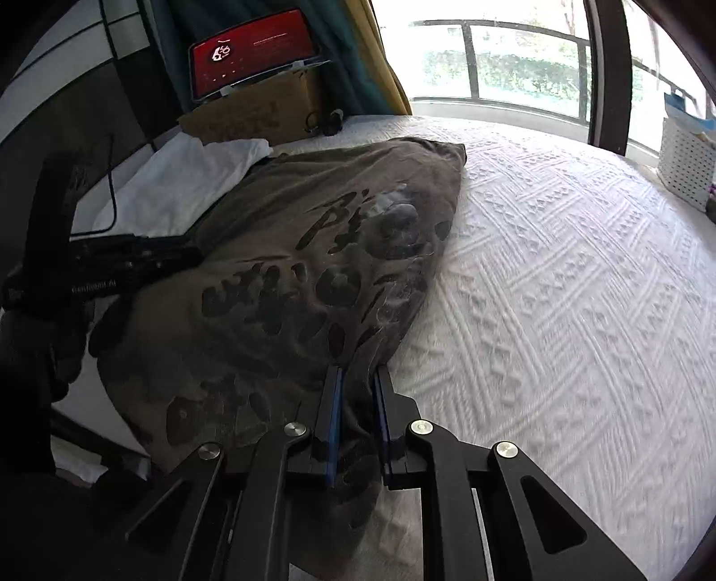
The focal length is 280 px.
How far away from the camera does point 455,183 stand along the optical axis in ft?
0.633

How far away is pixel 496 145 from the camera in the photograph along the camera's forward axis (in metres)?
0.283

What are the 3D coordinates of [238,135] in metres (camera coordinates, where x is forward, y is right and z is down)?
(0.403, -0.216, -0.315)

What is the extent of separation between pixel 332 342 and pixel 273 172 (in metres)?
0.215

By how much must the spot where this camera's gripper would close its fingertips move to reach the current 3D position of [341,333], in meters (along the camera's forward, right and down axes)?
(0.003, -0.008, -0.024)

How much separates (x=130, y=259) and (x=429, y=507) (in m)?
0.213

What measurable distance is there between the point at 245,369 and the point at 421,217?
0.135 metres

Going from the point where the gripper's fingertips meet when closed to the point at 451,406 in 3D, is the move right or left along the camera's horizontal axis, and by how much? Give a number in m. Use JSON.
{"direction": "right", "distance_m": 0.042}

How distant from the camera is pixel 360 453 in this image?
3.77 inches

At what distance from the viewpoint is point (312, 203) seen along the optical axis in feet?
0.674

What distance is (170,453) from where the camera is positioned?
0.096 m

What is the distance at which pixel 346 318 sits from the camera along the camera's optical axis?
0.135 meters

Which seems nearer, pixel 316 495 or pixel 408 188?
pixel 316 495

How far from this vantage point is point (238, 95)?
338 mm

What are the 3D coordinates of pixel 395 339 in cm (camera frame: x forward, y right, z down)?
(12.1, 1.7, 1.5)

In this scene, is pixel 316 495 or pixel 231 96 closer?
pixel 316 495

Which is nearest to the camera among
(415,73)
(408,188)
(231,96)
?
(408,188)

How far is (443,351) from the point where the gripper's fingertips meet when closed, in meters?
0.045

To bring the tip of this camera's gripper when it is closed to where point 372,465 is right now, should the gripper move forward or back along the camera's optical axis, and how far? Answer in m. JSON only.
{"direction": "back", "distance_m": 0.036}

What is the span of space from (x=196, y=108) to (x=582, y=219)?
1.960 feet

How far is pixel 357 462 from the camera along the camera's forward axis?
0.307ft

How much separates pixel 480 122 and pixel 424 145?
0.237 metres

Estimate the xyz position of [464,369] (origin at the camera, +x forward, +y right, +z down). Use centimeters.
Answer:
(12.3, 5.2, 3.0)

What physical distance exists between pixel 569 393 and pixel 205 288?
207 millimetres

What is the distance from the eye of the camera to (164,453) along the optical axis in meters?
0.095

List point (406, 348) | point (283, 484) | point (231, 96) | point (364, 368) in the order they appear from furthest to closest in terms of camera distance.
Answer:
point (231, 96), point (406, 348), point (364, 368), point (283, 484)

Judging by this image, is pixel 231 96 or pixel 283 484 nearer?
pixel 283 484
